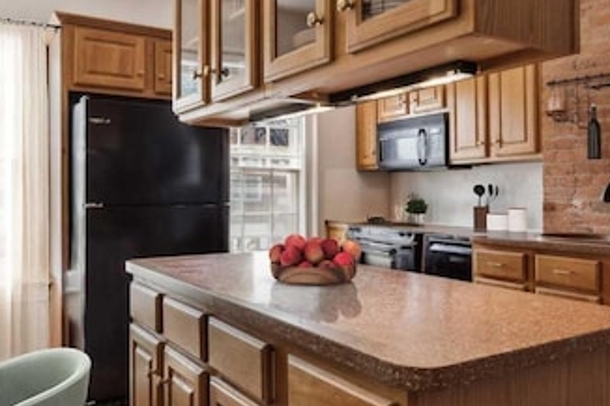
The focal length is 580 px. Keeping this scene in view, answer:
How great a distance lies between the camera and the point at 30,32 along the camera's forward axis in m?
3.79

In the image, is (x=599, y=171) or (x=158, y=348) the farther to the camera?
(x=599, y=171)

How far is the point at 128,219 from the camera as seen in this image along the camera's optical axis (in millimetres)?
3521

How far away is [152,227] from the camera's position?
142 inches

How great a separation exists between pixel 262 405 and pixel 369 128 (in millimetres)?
3784

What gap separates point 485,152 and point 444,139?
14.3 inches

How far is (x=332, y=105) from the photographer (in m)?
2.06

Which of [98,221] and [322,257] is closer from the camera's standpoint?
[322,257]

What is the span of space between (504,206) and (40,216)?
3251 millimetres

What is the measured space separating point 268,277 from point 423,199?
10.5 feet

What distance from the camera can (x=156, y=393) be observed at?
2.23m

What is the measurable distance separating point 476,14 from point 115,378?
3142mm

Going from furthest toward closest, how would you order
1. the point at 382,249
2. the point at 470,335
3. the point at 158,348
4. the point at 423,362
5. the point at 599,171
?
1. the point at 382,249
2. the point at 599,171
3. the point at 158,348
4. the point at 470,335
5. the point at 423,362

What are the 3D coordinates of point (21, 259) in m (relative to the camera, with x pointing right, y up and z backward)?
(-1.82, -0.36, -3.72)

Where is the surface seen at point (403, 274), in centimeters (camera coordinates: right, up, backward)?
(37, -26, -216)

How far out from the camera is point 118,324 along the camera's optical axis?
3.53 meters

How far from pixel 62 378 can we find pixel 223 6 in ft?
4.58

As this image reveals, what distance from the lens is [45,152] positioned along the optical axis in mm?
3809

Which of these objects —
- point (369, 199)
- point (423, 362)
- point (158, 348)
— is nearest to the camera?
point (423, 362)

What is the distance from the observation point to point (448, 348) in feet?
3.75

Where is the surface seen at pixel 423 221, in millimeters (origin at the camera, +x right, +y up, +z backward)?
(1016, -156, -4946)

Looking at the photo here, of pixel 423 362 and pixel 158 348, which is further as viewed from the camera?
pixel 158 348

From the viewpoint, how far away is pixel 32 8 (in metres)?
3.94
